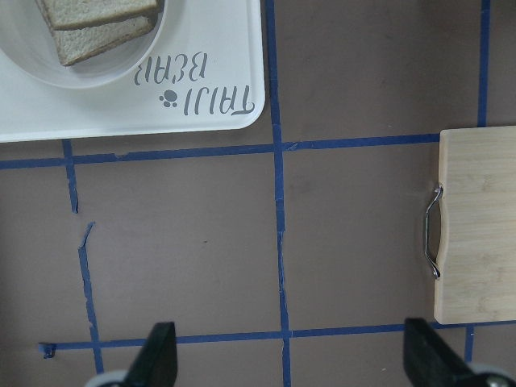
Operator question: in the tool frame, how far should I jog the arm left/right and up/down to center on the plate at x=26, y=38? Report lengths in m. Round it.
0.27 m left and 0.20 m up
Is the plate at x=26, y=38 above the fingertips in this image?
yes
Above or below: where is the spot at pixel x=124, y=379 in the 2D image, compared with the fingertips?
below
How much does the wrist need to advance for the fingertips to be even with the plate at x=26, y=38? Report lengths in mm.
278 mm
